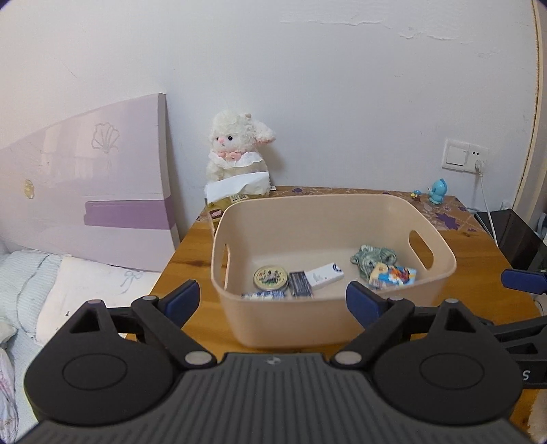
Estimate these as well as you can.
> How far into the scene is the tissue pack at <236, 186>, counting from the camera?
501 mm.
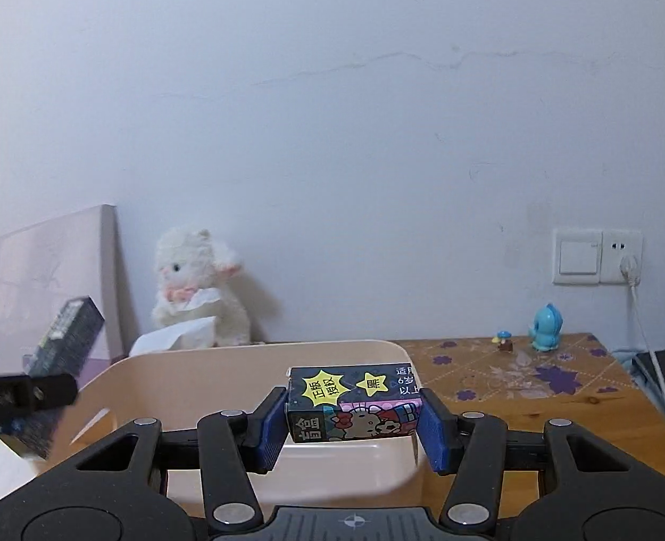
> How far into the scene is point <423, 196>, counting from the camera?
588 mm.
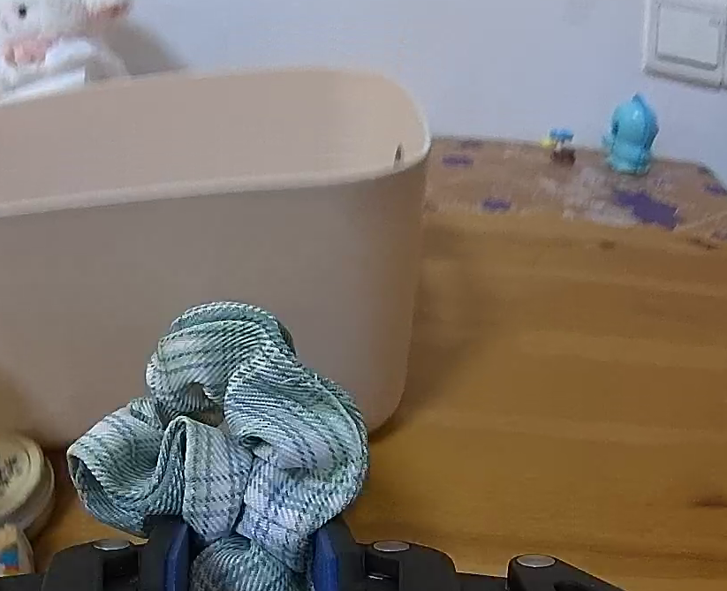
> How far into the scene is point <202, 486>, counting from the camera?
117 mm.
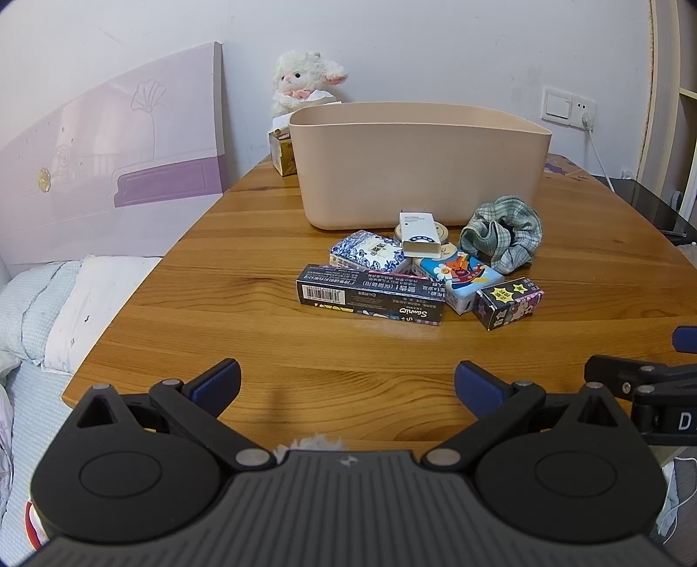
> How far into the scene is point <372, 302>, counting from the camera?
237 mm.
